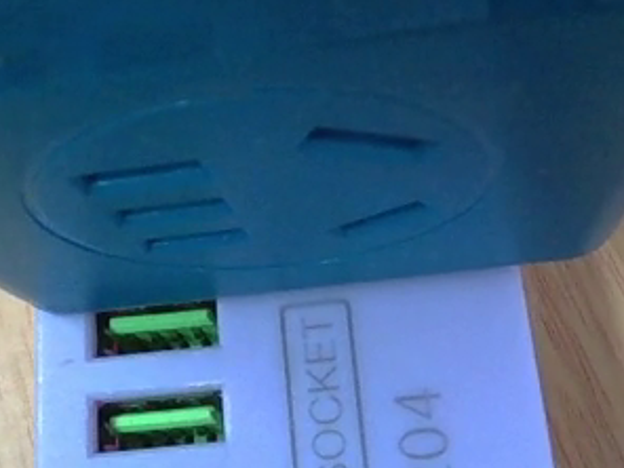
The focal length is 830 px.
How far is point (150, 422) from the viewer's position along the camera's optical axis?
0.263 feet

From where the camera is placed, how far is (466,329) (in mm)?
80

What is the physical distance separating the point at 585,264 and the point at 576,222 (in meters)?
0.044

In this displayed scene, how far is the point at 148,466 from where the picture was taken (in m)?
0.077

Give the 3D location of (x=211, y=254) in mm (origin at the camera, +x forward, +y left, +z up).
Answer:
(71, 9, -2)

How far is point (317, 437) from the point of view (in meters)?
0.077

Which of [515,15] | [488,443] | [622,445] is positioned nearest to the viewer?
[515,15]

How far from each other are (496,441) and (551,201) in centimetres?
2.4

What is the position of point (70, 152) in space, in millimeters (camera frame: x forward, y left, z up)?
(53, 15, 5)

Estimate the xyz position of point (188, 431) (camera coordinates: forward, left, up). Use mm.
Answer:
(82, 12, -20)

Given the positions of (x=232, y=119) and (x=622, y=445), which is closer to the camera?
(x=232, y=119)

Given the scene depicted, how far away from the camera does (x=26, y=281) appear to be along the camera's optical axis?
0.246 ft

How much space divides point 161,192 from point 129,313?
0.029m

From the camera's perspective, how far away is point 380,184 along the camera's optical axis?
6.1cm

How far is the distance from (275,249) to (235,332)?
0.014 metres

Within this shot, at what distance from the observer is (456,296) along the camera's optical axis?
0.082 metres

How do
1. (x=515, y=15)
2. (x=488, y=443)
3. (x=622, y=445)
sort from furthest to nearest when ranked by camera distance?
1. (x=622, y=445)
2. (x=488, y=443)
3. (x=515, y=15)

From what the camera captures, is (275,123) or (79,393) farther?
(79,393)

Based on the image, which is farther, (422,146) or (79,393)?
(79,393)

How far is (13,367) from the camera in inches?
4.41

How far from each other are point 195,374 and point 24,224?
0.025m

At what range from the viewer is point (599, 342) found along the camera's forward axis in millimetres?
108
